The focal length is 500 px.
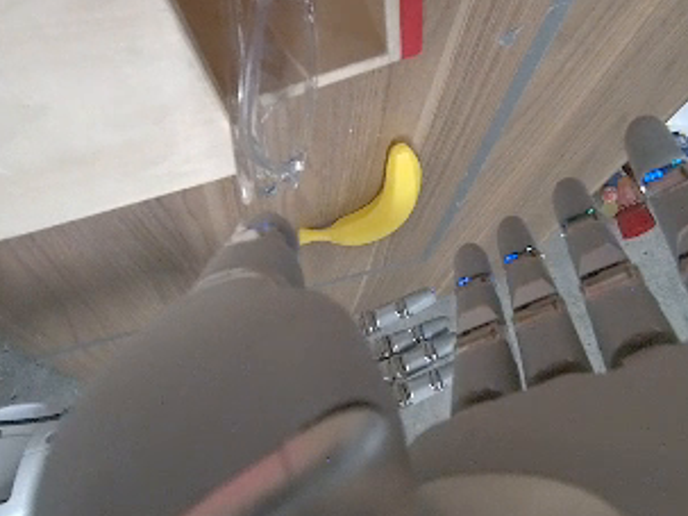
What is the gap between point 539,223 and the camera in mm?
750

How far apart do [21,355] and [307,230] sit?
0.584 meters

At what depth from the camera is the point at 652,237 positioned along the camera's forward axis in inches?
42.10

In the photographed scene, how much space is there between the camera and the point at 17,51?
147mm

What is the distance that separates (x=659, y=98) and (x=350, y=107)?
14.07 inches

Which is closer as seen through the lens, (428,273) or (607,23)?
(607,23)

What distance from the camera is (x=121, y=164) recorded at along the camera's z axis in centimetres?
19.7

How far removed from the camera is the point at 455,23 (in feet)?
1.070

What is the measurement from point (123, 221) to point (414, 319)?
0.243m

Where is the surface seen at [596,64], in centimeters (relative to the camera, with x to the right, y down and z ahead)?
(22.1, -15.6, 40.5)

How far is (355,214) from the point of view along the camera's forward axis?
1.714 ft

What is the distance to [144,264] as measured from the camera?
1.705 feet

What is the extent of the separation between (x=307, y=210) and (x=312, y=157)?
83 mm

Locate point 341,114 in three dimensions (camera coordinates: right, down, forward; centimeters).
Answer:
(0.1, -9.9, 38.3)

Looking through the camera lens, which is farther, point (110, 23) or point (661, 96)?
point (661, 96)

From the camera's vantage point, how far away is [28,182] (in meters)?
0.193

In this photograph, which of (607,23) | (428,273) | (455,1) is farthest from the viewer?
(428,273)

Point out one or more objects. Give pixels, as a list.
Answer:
- clear glasses [266,30]
